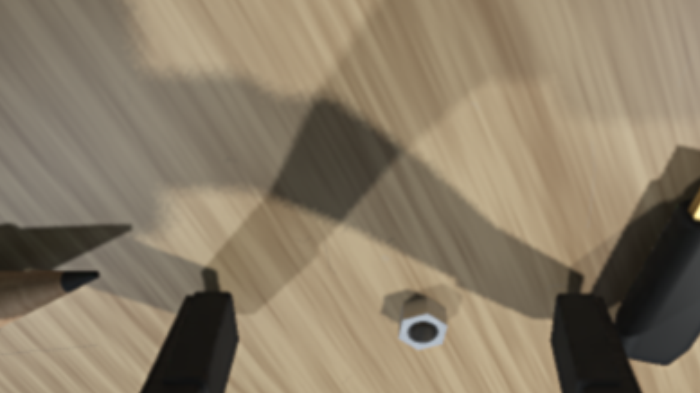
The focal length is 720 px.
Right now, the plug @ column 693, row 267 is 6.1cm from the gripper tips.
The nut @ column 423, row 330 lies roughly 1.0cm from the fingertips.
